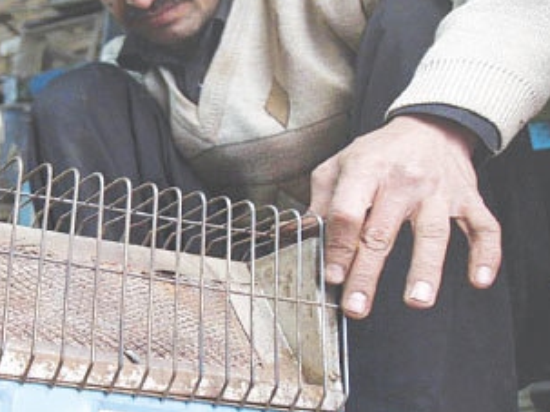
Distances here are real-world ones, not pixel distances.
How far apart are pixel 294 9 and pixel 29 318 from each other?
108 centimetres

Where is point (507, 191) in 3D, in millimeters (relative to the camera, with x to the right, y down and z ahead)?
(368, -22, 1470)

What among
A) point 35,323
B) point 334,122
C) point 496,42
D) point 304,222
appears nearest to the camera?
point 35,323

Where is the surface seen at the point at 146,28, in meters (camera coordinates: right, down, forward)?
(-0.28, -0.39, 1.94)

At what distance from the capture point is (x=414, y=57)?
137cm

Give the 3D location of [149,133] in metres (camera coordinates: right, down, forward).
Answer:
(-0.27, -0.16, 1.90)

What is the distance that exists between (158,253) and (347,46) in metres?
0.86

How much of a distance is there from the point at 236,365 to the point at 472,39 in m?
0.55

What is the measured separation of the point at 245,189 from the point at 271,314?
0.84 m

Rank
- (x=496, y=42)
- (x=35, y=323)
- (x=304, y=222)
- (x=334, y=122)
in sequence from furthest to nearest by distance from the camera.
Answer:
1. (x=334, y=122)
2. (x=496, y=42)
3. (x=304, y=222)
4. (x=35, y=323)

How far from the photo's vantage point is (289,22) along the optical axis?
179cm

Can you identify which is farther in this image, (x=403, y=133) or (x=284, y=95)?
(x=284, y=95)

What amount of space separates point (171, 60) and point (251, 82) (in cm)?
25

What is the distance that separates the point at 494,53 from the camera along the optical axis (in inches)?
46.3

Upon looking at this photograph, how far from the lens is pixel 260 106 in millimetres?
1798

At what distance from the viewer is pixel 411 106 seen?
1105 millimetres

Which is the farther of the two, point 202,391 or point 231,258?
point 231,258

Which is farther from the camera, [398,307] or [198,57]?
[198,57]

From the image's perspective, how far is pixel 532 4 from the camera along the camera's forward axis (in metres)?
1.30

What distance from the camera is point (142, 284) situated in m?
0.98

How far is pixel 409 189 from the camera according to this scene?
100 centimetres

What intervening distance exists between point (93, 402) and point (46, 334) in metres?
0.09

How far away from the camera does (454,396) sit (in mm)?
1197
